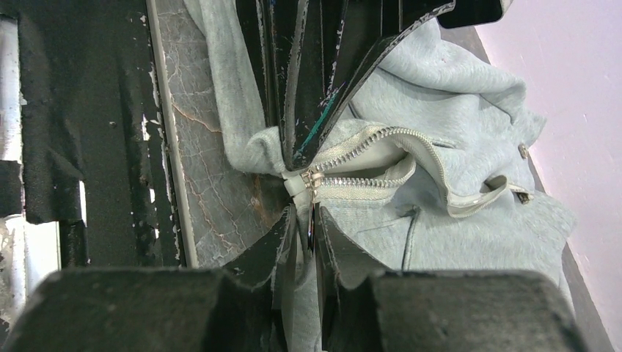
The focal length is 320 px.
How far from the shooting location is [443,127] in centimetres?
30.9

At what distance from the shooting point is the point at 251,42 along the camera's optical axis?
5.58 inches

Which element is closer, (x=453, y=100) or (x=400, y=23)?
(x=400, y=23)

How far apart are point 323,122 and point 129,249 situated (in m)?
0.11

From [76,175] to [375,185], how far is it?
0.479 ft

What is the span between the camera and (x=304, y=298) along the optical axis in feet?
0.59

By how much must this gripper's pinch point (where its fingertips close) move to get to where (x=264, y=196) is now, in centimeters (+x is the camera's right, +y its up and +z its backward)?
(-2.8, 0.4, -5.8)

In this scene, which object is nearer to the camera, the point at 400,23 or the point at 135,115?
the point at 400,23

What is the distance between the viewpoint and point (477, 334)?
1.20 inches

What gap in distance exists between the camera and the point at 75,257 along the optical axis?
136 mm

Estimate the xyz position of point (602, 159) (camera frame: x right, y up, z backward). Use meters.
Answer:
(0.547, 0.033, -0.587)

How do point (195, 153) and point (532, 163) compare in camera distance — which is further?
point (532, 163)

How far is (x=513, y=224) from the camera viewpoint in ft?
1.32

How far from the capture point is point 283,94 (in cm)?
13.2

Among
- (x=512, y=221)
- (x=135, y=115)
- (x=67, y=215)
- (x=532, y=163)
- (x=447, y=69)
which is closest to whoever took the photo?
(x=67, y=215)

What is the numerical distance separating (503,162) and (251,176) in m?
0.32

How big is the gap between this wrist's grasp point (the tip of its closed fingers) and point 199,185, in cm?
7.1

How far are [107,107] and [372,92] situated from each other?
23.1cm

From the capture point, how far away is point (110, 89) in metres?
0.17

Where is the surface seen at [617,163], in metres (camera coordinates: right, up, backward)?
(0.561, 0.026, -0.573)

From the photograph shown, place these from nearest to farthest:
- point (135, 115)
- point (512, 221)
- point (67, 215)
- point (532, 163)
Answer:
1. point (67, 215)
2. point (135, 115)
3. point (512, 221)
4. point (532, 163)

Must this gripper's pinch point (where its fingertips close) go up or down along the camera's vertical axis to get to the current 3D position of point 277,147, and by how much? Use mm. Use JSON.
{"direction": "up", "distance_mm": 30}

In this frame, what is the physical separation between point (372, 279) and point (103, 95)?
18.0cm

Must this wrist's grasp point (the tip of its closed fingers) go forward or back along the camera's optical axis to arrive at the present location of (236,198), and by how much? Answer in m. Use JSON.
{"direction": "forward", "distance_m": 0.045}

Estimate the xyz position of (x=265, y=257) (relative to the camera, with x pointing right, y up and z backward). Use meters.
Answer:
(-0.012, -0.022, -0.087)

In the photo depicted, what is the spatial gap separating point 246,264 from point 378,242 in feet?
0.49

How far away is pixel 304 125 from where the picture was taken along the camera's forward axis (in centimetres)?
13.6
